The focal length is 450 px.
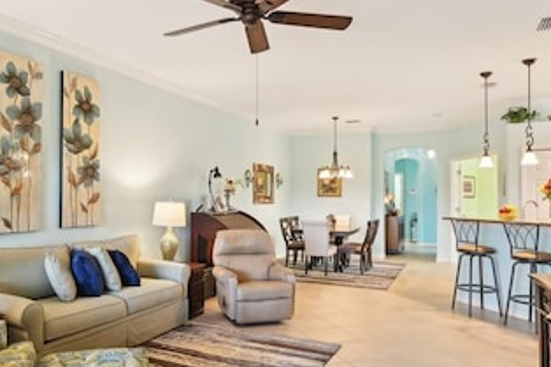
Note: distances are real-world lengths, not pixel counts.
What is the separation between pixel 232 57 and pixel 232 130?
9.69 ft

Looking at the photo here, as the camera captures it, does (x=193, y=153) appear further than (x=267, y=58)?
Yes

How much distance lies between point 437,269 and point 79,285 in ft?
22.7

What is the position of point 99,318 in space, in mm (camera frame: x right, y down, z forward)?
(-1387, 1050, 3343)

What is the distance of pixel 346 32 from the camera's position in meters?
4.16

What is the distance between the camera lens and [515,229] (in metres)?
5.33

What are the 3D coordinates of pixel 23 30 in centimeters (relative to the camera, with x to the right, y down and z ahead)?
(-214, -129, 358)

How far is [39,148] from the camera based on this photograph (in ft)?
12.2

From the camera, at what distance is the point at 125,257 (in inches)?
163

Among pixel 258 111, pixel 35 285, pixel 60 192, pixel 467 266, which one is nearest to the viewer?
pixel 35 285

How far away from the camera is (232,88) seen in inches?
240

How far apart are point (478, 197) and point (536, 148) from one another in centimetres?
155

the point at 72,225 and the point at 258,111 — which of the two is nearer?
the point at 72,225

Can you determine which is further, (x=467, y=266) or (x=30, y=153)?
(x=467, y=266)

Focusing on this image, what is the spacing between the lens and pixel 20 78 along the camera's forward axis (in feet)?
11.7

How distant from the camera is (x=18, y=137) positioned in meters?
3.55

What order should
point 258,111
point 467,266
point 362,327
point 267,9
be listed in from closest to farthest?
point 267,9 < point 362,327 < point 467,266 < point 258,111

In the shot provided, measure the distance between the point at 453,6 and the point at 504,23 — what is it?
2.30 ft

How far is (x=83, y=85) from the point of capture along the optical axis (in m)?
4.23

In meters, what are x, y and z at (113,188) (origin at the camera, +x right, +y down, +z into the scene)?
(-1.80, 0.06, 4.73)

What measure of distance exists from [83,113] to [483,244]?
478 centimetres

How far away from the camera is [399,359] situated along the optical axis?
3913 mm

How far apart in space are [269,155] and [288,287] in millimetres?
4877
